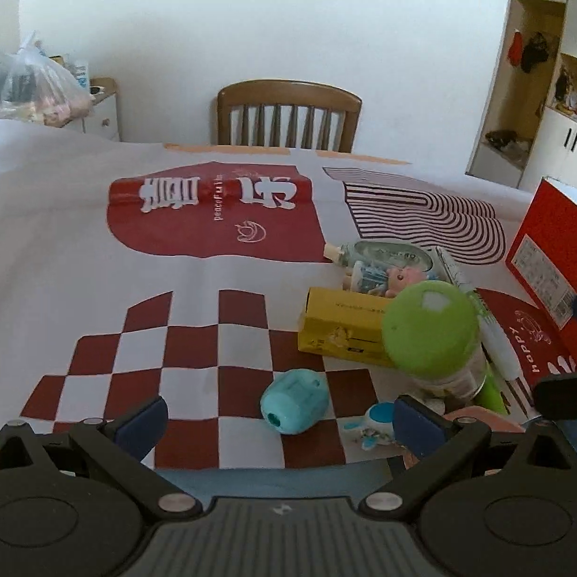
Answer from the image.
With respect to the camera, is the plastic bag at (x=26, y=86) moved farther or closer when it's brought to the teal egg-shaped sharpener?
closer
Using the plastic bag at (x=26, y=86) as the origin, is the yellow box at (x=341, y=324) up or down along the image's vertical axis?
down
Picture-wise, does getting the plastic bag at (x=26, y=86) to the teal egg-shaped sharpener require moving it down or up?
down
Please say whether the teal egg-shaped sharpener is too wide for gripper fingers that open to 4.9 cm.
No.
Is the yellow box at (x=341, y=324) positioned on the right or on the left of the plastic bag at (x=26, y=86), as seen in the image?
right
